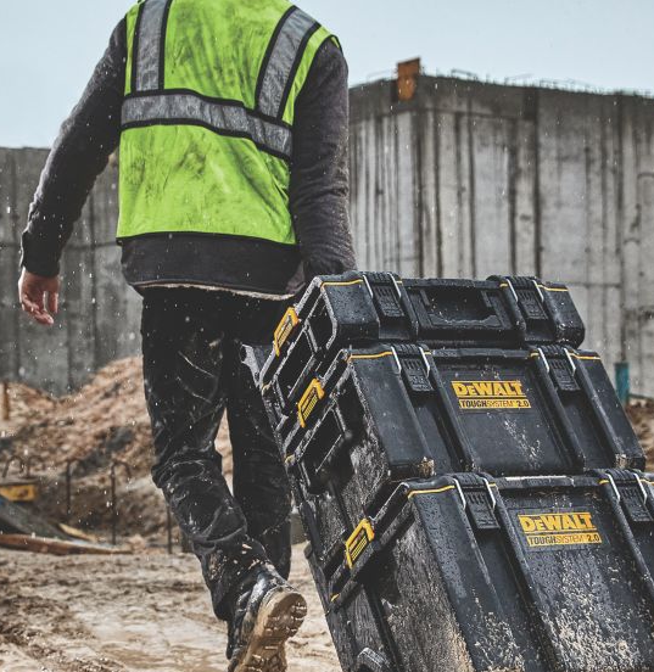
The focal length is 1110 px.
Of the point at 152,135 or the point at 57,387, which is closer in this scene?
the point at 152,135

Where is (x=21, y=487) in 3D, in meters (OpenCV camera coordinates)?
(-2.51, 1.24, 8.93)

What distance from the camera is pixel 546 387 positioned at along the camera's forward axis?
261 centimetres

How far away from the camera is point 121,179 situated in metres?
3.25

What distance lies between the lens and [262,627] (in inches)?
108

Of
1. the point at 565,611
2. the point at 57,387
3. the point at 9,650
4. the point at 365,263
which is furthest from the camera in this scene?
the point at 57,387

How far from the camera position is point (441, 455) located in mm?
2404

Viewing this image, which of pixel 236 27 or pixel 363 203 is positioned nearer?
pixel 236 27

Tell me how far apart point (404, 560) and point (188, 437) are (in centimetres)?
108

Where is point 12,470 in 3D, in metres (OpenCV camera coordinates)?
(-3.86, 1.64, 13.34)

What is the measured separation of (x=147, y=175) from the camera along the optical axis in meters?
3.15

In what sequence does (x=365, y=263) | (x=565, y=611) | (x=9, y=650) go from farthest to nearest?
(x=365, y=263)
(x=9, y=650)
(x=565, y=611)

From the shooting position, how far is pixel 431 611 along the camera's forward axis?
2212mm

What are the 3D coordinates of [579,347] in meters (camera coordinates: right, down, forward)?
(0.63, 0.03, 2.87)

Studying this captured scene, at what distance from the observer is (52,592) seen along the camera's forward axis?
532 centimetres

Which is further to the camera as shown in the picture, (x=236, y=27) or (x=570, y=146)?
(x=570, y=146)

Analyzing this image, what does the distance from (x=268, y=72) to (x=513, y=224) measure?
11462mm

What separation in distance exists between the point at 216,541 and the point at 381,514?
0.75 m

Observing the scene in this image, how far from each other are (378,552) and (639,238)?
45.5 feet

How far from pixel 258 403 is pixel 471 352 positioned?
0.98m

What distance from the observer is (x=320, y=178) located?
3259mm

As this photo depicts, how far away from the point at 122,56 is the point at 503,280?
1303 mm

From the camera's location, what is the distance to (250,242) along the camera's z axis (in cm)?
314
